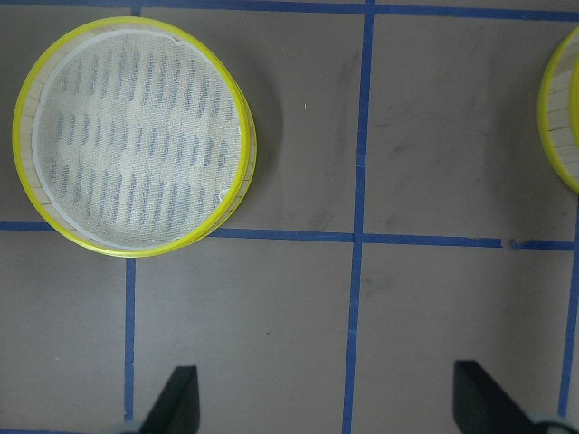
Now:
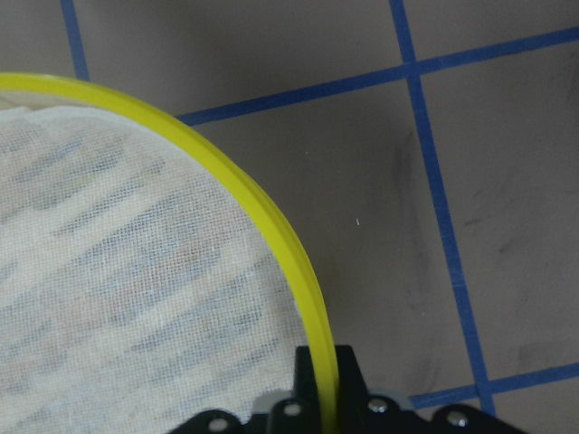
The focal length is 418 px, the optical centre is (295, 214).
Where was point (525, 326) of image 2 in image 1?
[396, 204]
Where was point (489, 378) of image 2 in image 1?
[364, 231]
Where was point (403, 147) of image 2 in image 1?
[349, 62]
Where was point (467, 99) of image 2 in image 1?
[401, 40]
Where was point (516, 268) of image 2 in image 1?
[401, 164]
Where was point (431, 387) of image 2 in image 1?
[324, 228]
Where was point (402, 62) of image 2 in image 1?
[364, 2]
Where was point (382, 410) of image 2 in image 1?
on the gripper
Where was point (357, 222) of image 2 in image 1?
[305, 106]
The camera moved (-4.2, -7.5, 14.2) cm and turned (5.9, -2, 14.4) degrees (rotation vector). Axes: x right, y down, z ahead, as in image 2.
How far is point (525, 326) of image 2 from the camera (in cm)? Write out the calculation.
In image 1: (396, 204)
Lens distortion: small
Corrected for the turn = (396, 204) rotated by (-5.9, 2, -14.4) degrees = (411, 220)
Parallax in x = 411 - 525 = -114 px
Pixels from centre = 411 - 295 = 116 px
Depth = (focal length * move right - pixels from centre * move ahead) / parallax = (418 * (-4.2) - 116 * 14.2) / (-114) = (-1755.6 - 1647.2) / (-114) = -3402.8 / (-114) = 29.8 cm
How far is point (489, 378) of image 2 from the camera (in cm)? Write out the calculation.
In image 1: (364, 231)
Lens distortion: small
Corrected for the turn = (364, 231) rotated by (-5.9, 2, -14.4) degrees = (387, 254)
Parallax in y = 254 - 378 = -124 px
Pixels from centre = 254 - 214 = 40 px
Depth = (focal length * move down - pixels from centre * move ahead) / parallax = (418 * (-7.5) - 40 * 14.2) / (-124) = (-3135 - 568) / (-124) = -3703 / (-124) = 29.9 cm
